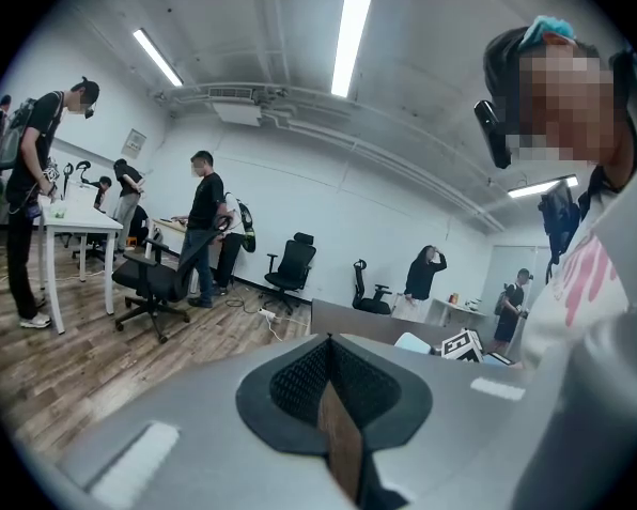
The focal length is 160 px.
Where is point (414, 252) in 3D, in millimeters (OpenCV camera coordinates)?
(1856, -42, 2819)

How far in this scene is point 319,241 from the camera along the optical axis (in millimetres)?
2780

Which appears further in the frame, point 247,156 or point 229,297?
point 247,156

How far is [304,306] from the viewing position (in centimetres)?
269.4

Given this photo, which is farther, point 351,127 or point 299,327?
point 351,127

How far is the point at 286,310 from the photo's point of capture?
233.8 cm

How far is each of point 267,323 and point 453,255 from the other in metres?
3.783

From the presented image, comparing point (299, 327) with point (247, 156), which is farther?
point (247, 156)

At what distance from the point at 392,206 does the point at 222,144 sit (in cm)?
362.0

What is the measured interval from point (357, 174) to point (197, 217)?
2609 mm

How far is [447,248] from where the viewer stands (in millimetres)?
2826

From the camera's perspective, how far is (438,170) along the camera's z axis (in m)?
2.601

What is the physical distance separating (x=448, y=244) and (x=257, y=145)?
4.391 m

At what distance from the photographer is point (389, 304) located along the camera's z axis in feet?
9.421

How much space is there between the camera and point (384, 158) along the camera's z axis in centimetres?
226.9

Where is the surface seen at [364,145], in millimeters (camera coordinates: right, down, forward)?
(704, -1699, 2146)

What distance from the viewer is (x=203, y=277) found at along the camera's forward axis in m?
1.634
